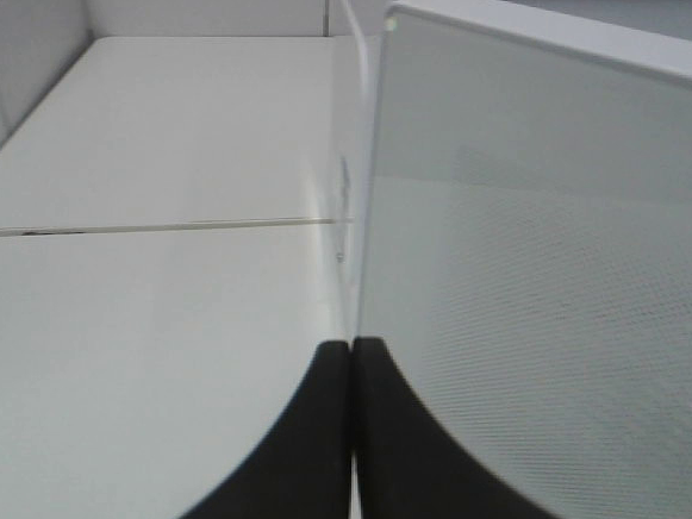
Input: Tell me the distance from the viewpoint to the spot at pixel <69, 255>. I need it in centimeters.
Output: 52 centimeters
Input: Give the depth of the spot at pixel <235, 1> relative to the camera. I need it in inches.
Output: 39 inches
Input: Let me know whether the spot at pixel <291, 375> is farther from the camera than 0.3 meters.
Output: yep
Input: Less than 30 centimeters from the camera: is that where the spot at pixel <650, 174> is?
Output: yep
